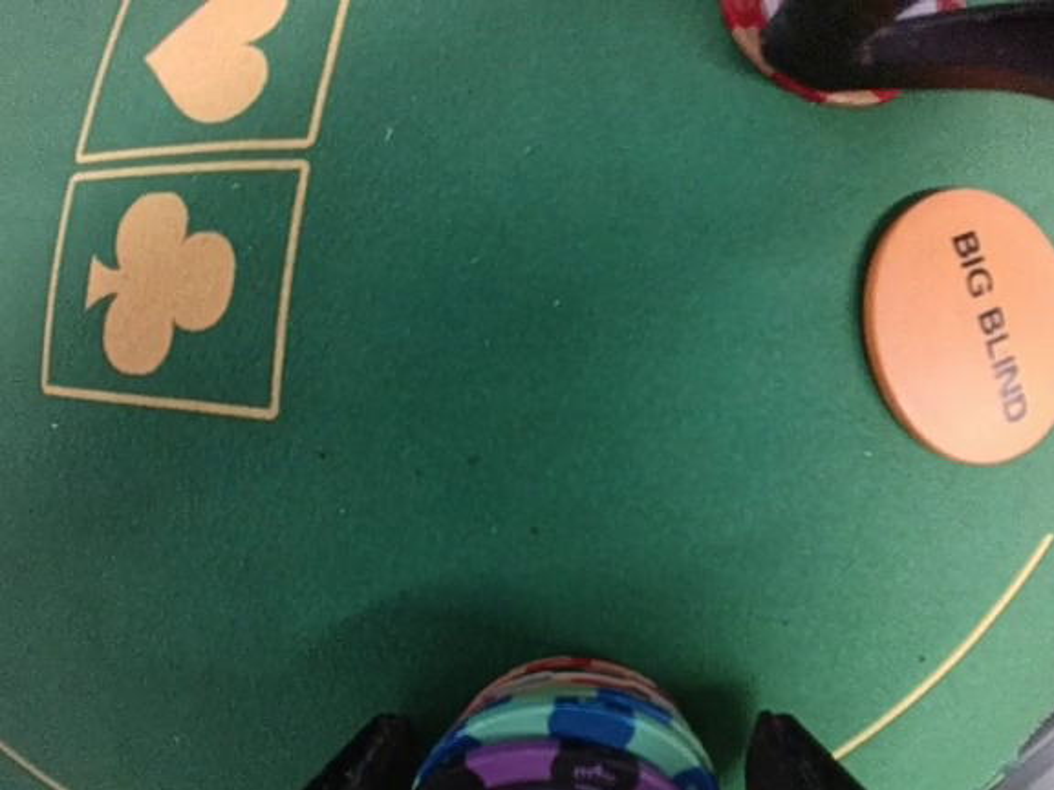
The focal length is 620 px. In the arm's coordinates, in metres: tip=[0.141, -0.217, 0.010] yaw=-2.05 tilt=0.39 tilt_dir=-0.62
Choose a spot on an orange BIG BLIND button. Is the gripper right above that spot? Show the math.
Orange BIG BLIND button: pixel (970, 293)
Going straight down, the gripper lands at: (582, 746)
Error right in the image ≈ 0.067 m
Error up in the image ≈ 0.075 m
Image right, in the arm's axes = (cos(yaw), sin(yaw)) = (cos(-2.05), sin(-2.05)) = (-0.461, -0.887)
Image up, in the arm's axes = (-sin(yaw), cos(yaw)) = (0.887, -0.461)
Move = error right × image right + error up × image up = 0.067 × (-0.461, -0.887) + 0.075 × (0.887, -0.461) = (0.036, -0.094) m
Goal = tip + move = (0.141, -0.217) + (0.036, -0.094) = (0.177, -0.311) m
Distance to move = √(0.036² + (-0.094)²) = 0.101 m
Lined up (within 0.02 m)? 0.101 ≥ 0.02, so no
